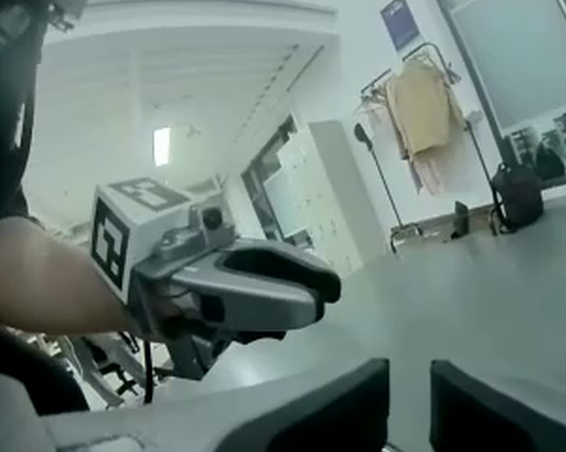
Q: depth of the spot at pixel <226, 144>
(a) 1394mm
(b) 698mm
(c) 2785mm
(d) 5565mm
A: d
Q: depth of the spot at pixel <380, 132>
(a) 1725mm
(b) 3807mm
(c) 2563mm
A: c
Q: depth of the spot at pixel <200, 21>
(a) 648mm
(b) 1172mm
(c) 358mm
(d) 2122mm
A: d
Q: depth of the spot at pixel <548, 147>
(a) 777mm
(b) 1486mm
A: b
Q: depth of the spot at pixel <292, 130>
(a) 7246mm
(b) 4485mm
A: b
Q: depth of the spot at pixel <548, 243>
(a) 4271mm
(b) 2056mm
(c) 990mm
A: c
